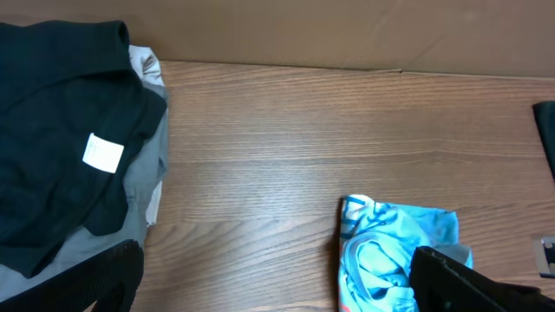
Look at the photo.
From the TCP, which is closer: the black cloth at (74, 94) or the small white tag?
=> The small white tag.
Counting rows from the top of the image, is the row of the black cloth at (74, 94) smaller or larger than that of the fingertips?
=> Smaller.
